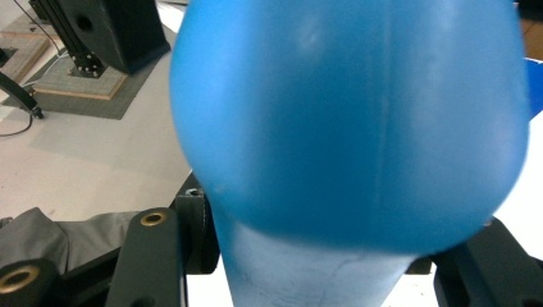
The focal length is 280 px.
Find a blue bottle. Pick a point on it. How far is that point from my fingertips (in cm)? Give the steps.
Where the fingertips would meet: pixel (293, 169), depth ~ 11.2 cm
Blue bottle: pixel (348, 120), depth ~ 4.5 cm
Forward = object depth - fingertip depth = 4.5 - 11.2 = -6.7 cm
Right of the fingertips ~ 0.4 cm
Down from the fingertips ~ -1.2 cm
Straight-line distance = sqrt(forward**2 + right**2 + down**2) = sqrt((-6.7)**2 + 0.4**2 + (-1.2)**2) = 6.8 cm
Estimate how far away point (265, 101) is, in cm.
4.5
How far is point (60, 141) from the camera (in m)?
1.225
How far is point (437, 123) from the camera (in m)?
0.045
